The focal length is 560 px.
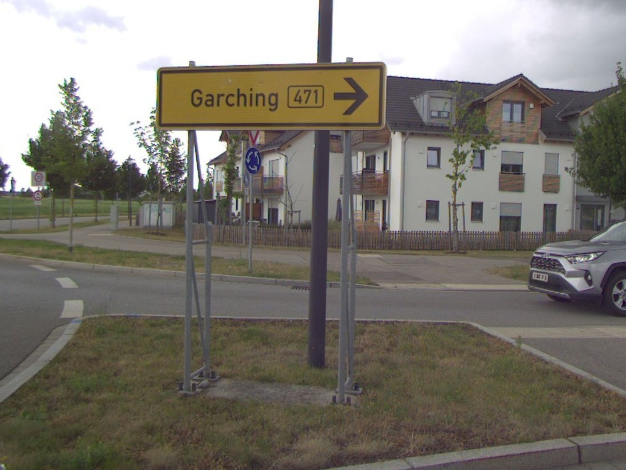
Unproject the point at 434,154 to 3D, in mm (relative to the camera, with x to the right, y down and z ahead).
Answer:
(6875, -4380, 31602)

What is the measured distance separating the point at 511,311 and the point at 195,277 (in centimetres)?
618

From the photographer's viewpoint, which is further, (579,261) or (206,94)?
(579,261)

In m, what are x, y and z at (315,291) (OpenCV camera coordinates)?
(0.05, 0.97, 10.18)

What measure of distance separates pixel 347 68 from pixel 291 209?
8.98 meters

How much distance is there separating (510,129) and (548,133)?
222 centimetres

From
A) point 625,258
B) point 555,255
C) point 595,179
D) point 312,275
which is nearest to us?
point 625,258

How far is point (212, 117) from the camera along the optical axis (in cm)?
417

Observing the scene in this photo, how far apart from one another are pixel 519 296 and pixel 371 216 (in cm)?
2694

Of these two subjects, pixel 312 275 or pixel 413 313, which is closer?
pixel 413 313

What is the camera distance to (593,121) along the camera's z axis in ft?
59.9

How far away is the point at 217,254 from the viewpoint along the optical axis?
18.2 m

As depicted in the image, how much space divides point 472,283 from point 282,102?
29.6 ft

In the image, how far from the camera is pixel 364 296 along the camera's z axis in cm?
981

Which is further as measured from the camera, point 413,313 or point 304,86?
point 413,313

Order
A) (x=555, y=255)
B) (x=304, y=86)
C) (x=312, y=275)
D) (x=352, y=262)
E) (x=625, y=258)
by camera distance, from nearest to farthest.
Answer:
(x=304, y=86), (x=625, y=258), (x=555, y=255), (x=312, y=275), (x=352, y=262)

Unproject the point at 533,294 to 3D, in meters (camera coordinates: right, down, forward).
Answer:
(4.18, 1.09, 10.52)

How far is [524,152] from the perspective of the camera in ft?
106

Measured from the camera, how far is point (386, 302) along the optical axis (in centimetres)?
906

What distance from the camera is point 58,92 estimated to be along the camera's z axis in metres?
18.4

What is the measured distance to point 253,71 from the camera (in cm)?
408

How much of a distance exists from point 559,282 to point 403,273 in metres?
4.64

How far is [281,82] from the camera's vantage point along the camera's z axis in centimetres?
404
